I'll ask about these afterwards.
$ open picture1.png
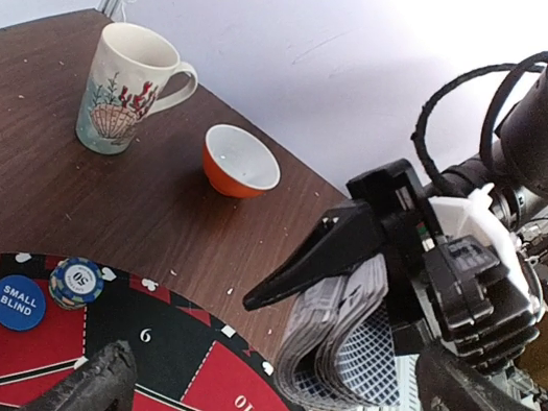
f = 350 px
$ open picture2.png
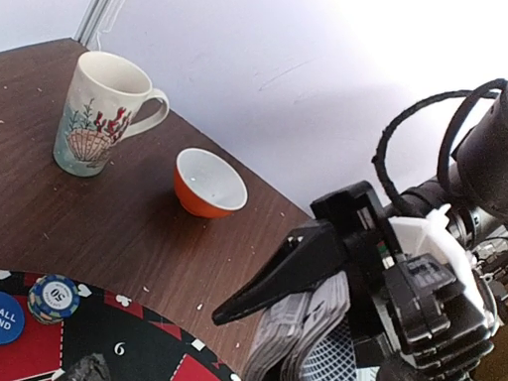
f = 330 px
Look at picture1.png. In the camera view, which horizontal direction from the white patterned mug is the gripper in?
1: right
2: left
1: right
